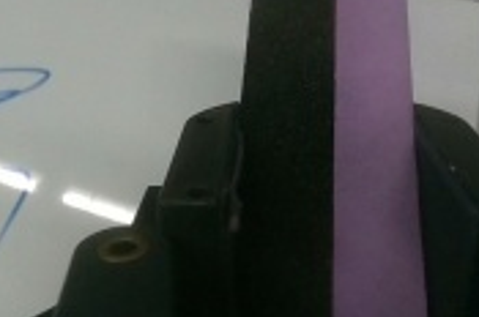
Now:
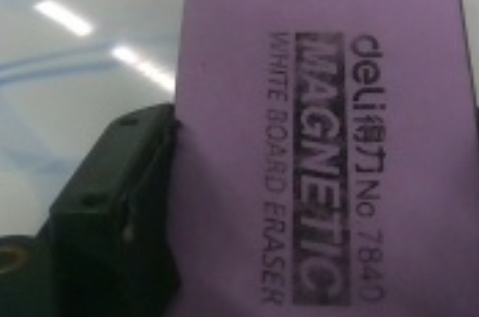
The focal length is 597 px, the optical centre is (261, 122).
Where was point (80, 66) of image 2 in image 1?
out of view
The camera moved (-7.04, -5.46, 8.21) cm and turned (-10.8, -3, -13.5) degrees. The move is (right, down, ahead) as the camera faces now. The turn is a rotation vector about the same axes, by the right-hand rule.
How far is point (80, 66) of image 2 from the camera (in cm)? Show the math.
Same point in image 1: out of view, so can't triangulate
Estimated depth ≈ 13.5 cm
